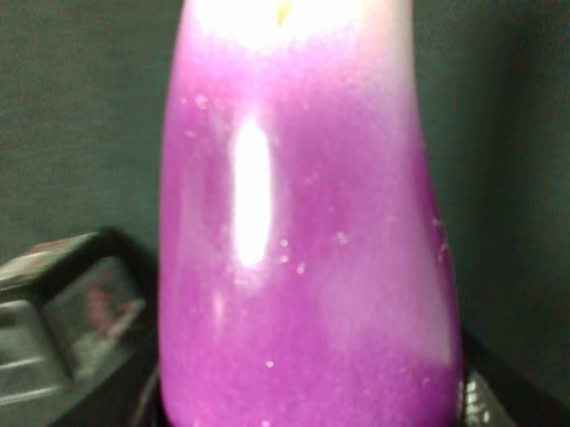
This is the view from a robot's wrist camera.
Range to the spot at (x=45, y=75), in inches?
about 9.3 in
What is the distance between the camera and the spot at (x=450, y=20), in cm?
about 22.1 cm
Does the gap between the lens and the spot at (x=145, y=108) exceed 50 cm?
no
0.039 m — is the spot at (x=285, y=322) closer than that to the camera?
no
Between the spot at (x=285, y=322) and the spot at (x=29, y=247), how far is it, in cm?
about 22.3 cm
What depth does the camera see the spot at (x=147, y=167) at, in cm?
about 24.6 cm
